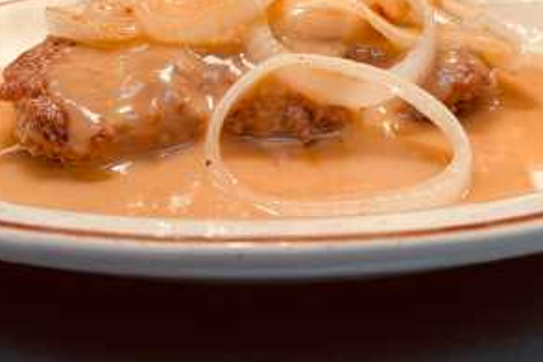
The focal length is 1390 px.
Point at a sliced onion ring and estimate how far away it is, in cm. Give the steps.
Position in the image: (348, 205)
Endpoints: (207, 130), (471, 159)
Apparent size = sqrt((471 - 207)^2 + (159 - 130)^2) = 266 px
True size: about 7.5 cm
Depth = focal length * true size / apparent size = 1390 * 7.5 / 266 = 39.2 cm
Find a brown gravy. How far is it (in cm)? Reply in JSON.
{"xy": [277, 168], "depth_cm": 41.0}
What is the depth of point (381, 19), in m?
0.431
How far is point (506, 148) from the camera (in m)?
0.425
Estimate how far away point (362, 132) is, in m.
0.428
